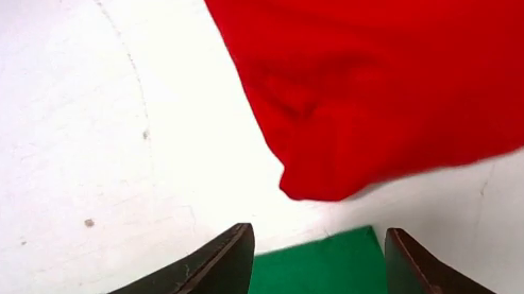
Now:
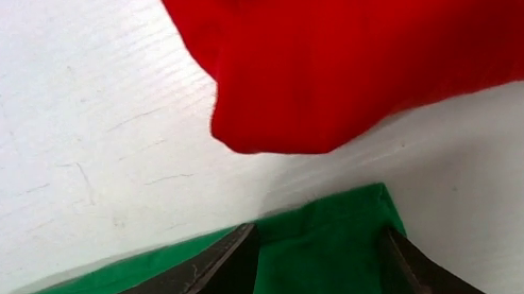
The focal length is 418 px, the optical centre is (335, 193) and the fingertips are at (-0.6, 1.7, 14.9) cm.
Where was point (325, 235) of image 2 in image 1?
[336, 258]
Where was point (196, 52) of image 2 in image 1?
[272, 146]
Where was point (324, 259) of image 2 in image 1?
[334, 274]
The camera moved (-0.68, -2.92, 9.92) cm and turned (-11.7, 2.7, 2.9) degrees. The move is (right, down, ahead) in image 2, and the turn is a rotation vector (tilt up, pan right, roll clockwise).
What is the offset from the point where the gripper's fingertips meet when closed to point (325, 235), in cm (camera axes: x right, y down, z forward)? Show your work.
Same point in image 1: (336, 258)
Lens distortion: small
Without the rotation = (336, 258) rotated by (11.7, -2.7, -2.9) degrees = (317, 173)
Parallax in y = 173 - 235 = -62 px
Pixels from centre = 173 - 193 = -20 px
Depth = (focal length · move down - pixels from centre · move ahead) / parallax = (418 · (-2.92) - (-20) · 9.92) / (-62) = (-1220.56 - (-198.4)) / (-62) = -1022.16 / (-62) = 16.5 cm
Right of the camera = (x - centre x) · depth / focal length = (325 - 335) · 16.5 / 418 = -0.4 cm
Down from the camera = (y - centre y) · depth / focal length = (235 - 193) · 16.5 / 418 = 1.7 cm
From the fingertips = (right, down, depth) - fingertips = (-0.4, 1.7, 16.5) - (-0.6, 1.7, 14.9) = (0.2, 0.0, 1.6) cm
Would the fingertips close on that exact spot? maybe
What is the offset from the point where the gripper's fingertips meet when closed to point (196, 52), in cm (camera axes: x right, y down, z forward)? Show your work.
Same point in image 1: (272, 146)
Lens distortion: small
Without the rotation = (272, 146) rotated by (11.7, -2.7, -2.9) degrees = (244, 59)
Parallax in x = 244 - 196 = 48 px
Pixels from centre = 244 - 335 = -91 px
Depth = (focal length · move right - pixels from centre · move ahead) / parallax = (418 · (-0.68) - (-91) · 9.92) / 48 = (-284.24 - (-902.72)) / 48 = 618.48 / 48 = 12.9 cm
Right of the camera = (x - centre x) · depth / focal length = (196 - 335) · 12.9 / 418 = -4.3 cm
Down from the camera = (y - centre y) · depth / focal length = (52 - 193) · 12.9 / 418 = -4.4 cm
From the fingertips = (right, down, depth) - fingertips = (-4.3, -4.4, 12.9) - (-0.6, 1.7, 14.9) = (-3.7, -6.1, -2.0) cm
Would the fingertips close on that exact spot? no
